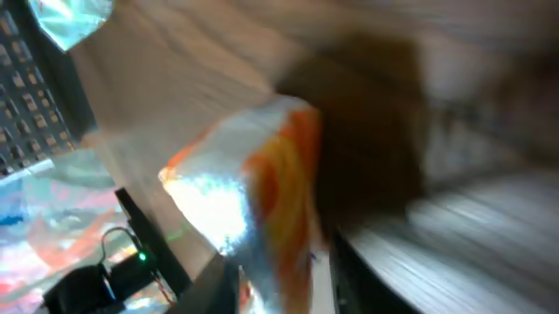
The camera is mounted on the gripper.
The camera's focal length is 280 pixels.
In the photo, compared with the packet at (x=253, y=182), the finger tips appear lower.
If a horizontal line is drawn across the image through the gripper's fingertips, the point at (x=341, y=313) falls below it.
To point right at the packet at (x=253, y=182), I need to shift 1 cm left and 4 cm up.
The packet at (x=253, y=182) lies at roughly 7 cm from the camera.
